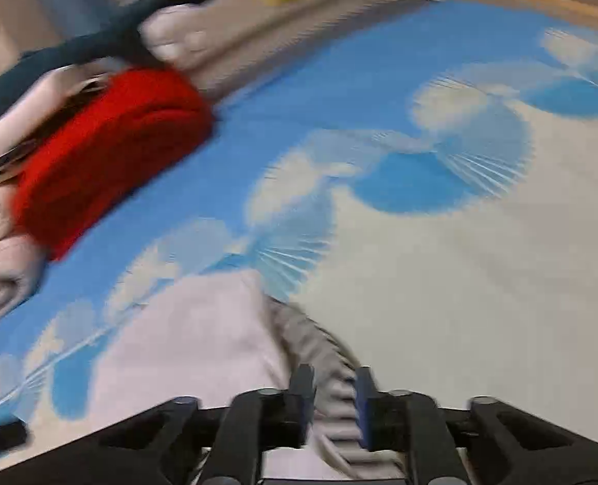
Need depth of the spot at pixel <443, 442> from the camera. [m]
Approximately 0.065 m

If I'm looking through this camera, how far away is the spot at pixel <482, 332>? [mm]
Approximately 299 mm

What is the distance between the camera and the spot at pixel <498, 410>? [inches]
Approximately 2.9 in

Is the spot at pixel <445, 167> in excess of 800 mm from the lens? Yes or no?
No

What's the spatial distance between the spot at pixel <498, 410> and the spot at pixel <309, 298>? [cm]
Approximately 34.6 cm

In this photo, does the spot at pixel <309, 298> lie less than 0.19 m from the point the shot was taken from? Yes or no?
No

